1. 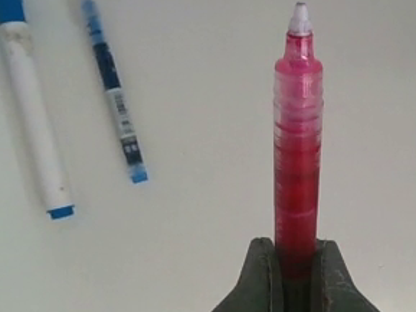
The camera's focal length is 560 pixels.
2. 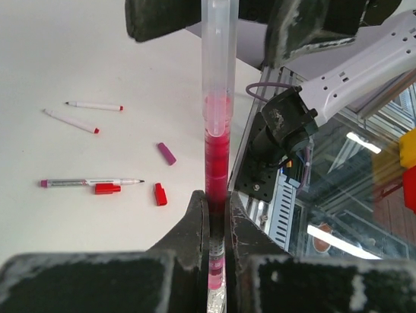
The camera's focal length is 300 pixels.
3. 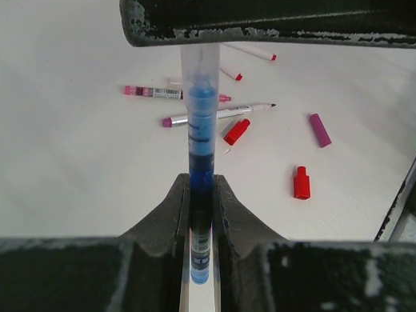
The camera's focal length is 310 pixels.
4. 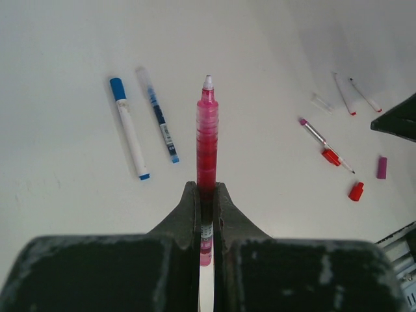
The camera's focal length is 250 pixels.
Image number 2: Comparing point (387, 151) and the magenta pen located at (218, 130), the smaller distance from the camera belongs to the magenta pen located at (218, 130).
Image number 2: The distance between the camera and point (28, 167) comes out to 40.4 cm.
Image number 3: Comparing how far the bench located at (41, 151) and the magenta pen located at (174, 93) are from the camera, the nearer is the bench.
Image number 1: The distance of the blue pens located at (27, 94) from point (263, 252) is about 24.6 cm.
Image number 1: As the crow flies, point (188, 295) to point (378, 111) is 18.0 cm.
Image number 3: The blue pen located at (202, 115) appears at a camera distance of 9.7 cm.
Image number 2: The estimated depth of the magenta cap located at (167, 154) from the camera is 49.0 cm.
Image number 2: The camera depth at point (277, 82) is 69.7 cm.
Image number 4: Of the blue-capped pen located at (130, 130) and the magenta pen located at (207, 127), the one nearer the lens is the magenta pen.
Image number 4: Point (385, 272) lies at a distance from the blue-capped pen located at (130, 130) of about 34.0 cm.
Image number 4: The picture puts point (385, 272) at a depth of 3.2 cm.
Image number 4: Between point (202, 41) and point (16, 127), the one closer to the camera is point (16, 127).
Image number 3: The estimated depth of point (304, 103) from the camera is 38.1 cm.
